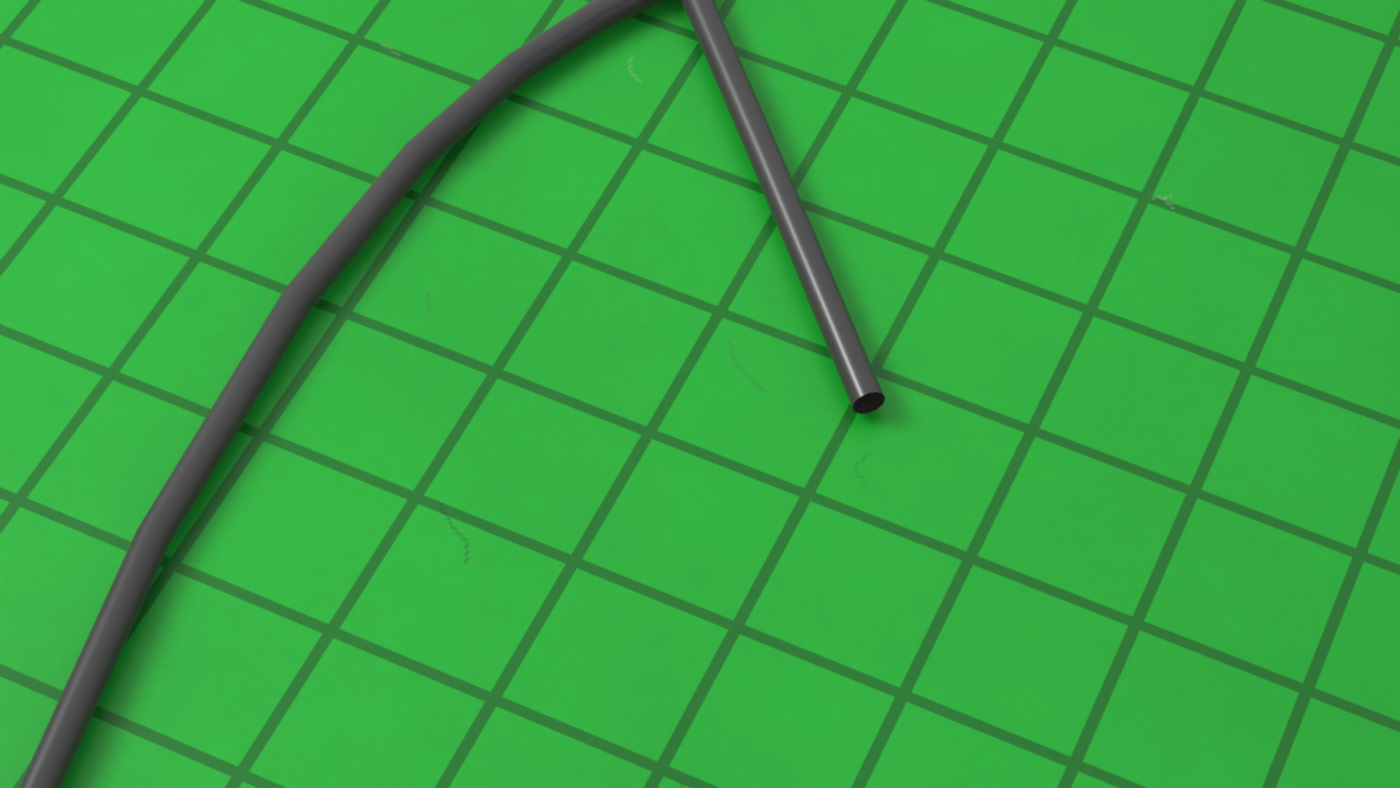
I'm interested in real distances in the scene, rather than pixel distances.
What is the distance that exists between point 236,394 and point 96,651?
0.049 meters

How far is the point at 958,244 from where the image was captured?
49.3cm

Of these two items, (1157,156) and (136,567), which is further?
(1157,156)

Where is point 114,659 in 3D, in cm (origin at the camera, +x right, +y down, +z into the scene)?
(-8.4, 3.8, 43.5)

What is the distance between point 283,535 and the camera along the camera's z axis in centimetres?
45.3

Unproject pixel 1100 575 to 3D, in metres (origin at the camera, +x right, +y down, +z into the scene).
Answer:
(0.060, 0.027, 0.455)

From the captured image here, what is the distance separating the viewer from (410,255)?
0.487 metres

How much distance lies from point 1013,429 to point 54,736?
15.3 cm

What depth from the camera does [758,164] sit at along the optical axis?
1.627 feet

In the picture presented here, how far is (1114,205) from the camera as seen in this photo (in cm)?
49.9

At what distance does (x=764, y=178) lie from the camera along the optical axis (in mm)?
494

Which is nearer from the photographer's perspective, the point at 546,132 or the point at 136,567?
the point at 136,567

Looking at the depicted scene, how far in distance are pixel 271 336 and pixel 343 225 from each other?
0.025 meters

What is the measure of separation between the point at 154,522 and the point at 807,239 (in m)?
0.114

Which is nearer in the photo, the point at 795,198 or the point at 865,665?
the point at 865,665

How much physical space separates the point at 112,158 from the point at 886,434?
136 millimetres

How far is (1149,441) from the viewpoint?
18.51 inches

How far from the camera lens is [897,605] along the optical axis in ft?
1.476

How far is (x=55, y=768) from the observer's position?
42.2cm

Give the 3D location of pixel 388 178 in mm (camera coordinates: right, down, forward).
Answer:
(-50, -35, 489)

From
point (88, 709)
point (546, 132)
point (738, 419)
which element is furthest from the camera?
point (546, 132)

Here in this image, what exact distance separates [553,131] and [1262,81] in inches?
4.79

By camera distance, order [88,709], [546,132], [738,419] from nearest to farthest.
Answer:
[88,709]
[738,419]
[546,132]
